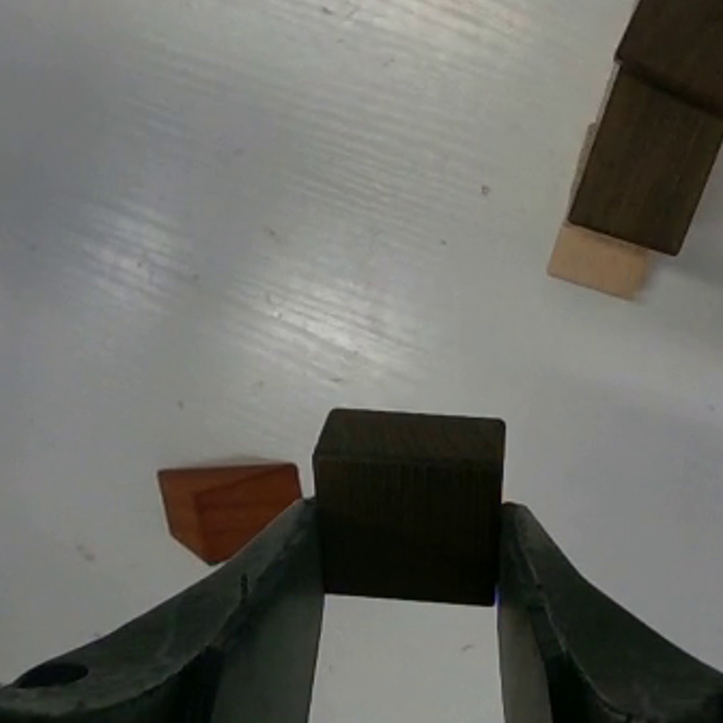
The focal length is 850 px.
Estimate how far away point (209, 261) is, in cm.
31.0
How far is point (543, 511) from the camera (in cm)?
32.0
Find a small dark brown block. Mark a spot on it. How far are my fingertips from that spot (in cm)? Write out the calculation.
Where the fingertips would meet: pixel (410, 524), depth ~ 14.9 cm
Small dark brown block: pixel (655, 145), depth ~ 20.6 cm
Forward = object depth - fingertip depth = 20.6 - 14.9 = 5.7 cm
Right of the fingertips ~ 5.7 cm
Down from the fingertips ~ -8.5 cm
Distance = sqrt(forward**2 + right**2 + down**2) = sqrt(5.7**2 + 5.7**2 + (-8.5)**2) = 11.7 cm
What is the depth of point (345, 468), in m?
0.14
